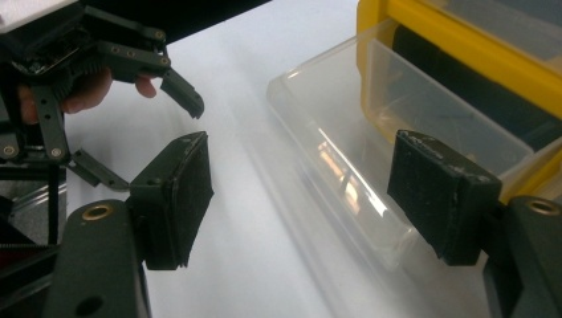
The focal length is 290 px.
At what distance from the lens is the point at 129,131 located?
0.330 meters

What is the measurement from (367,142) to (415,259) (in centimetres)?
10.7

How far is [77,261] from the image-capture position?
0.055 m

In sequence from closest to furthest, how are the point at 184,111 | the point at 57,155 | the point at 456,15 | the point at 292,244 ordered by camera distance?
the point at 456,15
the point at 57,155
the point at 292,244
the point at 184,111

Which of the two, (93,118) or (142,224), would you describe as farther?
(93,118)

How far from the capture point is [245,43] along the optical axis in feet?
1.274

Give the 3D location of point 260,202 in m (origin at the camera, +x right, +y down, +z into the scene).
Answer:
(-0.017, 0.037, 0.249)

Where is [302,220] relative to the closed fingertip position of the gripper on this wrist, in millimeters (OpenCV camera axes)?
(9, 43, 119)

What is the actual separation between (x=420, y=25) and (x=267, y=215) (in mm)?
171

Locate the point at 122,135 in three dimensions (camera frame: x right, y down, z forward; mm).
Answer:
(-181, -26, 329)

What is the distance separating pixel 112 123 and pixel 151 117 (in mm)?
52

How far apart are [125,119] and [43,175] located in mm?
1122

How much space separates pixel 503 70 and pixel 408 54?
0.098 metres

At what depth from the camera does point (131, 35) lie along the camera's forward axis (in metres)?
0.212

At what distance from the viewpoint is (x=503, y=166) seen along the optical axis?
0.464ft

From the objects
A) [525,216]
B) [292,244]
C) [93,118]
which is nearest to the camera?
[525,216]

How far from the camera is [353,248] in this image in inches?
8.32

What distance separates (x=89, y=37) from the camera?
0.642 feet

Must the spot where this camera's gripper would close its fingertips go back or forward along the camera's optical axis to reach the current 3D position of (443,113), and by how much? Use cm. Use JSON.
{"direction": "forward", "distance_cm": 4.9}

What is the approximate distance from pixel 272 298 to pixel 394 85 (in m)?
0.168

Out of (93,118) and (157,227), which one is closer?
(157,227)

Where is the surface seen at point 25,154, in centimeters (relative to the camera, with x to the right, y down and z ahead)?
(-15.6, -0.3, 17.5)

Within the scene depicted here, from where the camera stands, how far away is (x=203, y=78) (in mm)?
361

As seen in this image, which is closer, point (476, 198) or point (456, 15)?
point (476, 198)

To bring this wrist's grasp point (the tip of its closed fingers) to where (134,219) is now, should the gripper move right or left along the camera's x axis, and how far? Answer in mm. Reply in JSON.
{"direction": "left", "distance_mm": 45}

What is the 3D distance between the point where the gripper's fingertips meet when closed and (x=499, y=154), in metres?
0.102

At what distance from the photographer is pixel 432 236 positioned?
0.271 feet
